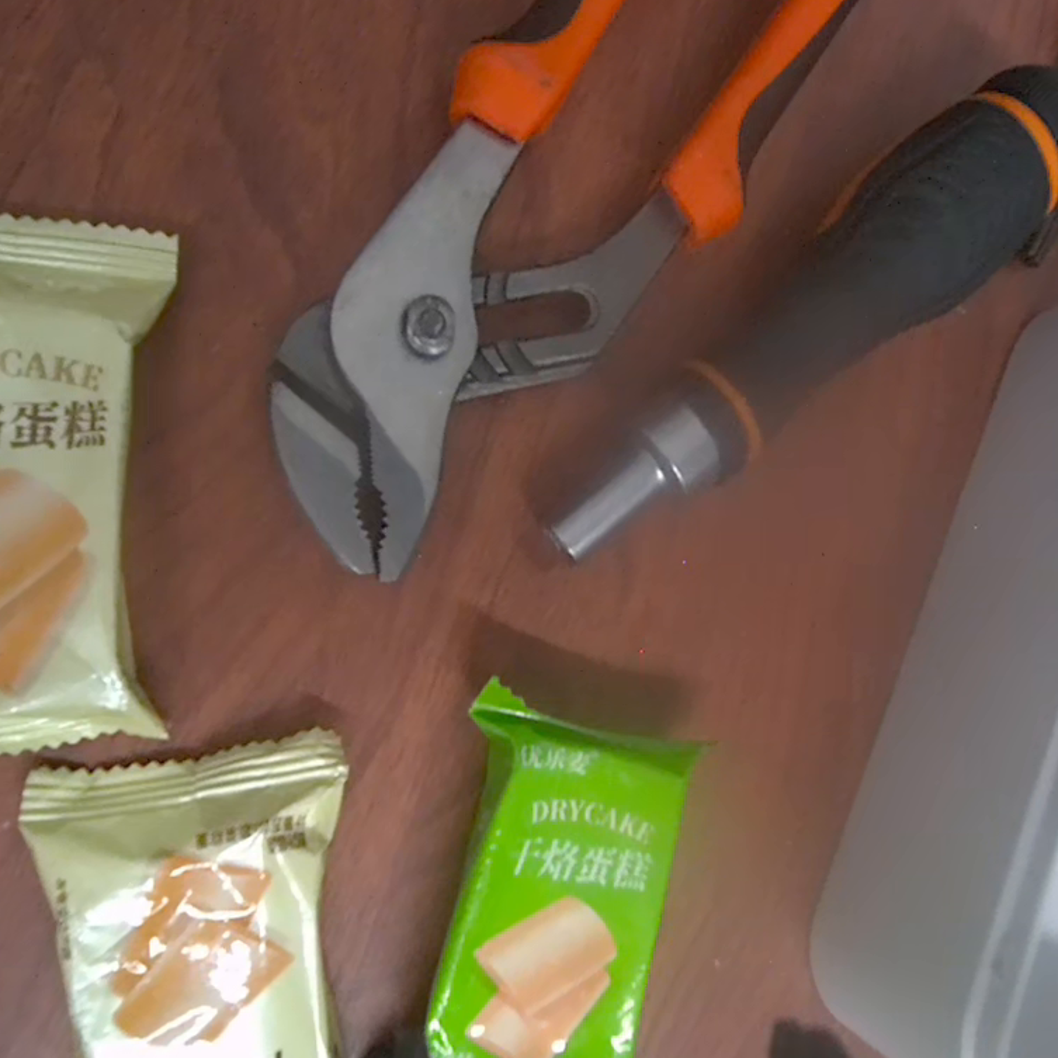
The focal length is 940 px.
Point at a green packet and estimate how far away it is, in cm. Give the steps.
Position in the image: (548, 954)
Opposite edges: (464, 887), (658, 927)
Size in the image = √((658 - 464)² + (927 - 887)²) = 198 px
Actual size ≈ 4.1 cm
Depth = focal length × actual size / size in the image = 940 × 4.1 / 198 = 19.5 cm
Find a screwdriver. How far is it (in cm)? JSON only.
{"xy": [960, 194], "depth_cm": 20.1}
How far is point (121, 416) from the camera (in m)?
0.157
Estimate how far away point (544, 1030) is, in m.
0.185
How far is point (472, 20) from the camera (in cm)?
19.5
